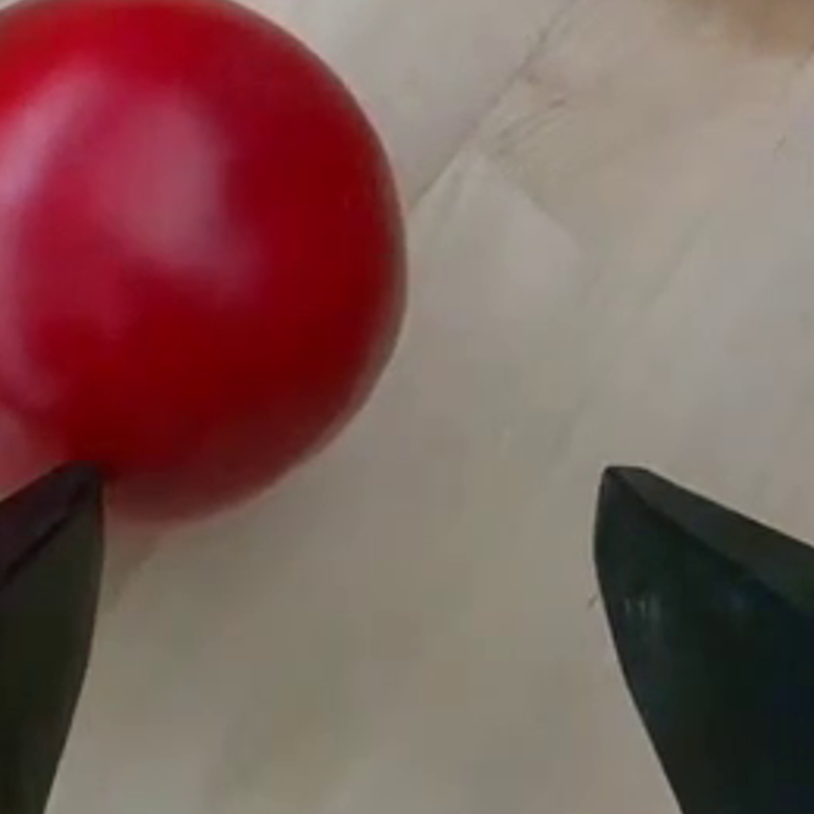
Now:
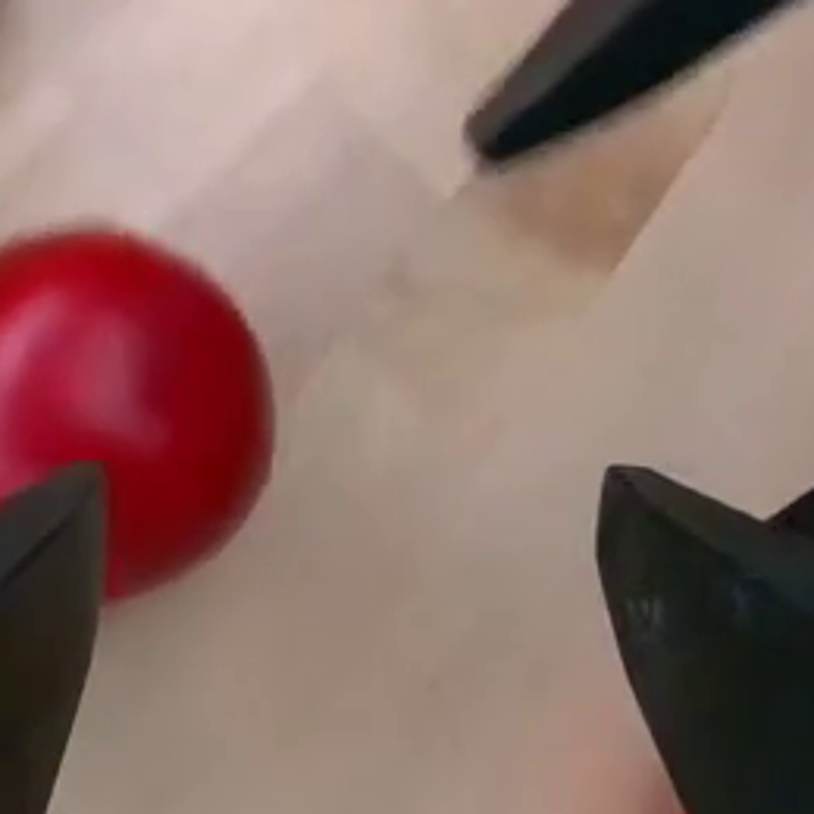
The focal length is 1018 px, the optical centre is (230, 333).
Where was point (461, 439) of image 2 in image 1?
[626, 277]
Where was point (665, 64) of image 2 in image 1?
moved
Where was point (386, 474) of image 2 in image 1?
[531, 325]
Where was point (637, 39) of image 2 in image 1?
moved
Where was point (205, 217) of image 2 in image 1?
out of view
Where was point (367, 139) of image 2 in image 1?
out of view
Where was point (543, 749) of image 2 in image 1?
hidden
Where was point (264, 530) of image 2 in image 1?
[377, 403]
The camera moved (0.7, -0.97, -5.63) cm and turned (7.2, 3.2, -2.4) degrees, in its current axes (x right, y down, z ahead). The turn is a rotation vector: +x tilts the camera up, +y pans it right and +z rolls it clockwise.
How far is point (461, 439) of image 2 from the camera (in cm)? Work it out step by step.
Match in image 1: (626, 277)
Lens distortion: small
With the camera's turn undone = (626, 277) rotated by (-7.2, -3.2, 2.4) degrees = (562, 420)
Disparity in x = 562 - 461 = 101 px
Pixels from centre = 562 - 230 = 332 px
Depth = (focal length × move right - pixels from centre × move ahead) / disparity = (1018 × 0.7 - 332 × (-5.63)) / 101 = (712.6 - (-1869.16)) / 101 = 2581.76 / 101 = 25.6 cm
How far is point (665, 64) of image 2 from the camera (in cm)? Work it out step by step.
Match in image 1: it moved, so can't triangulate
Depth ≈ 9.8 cm
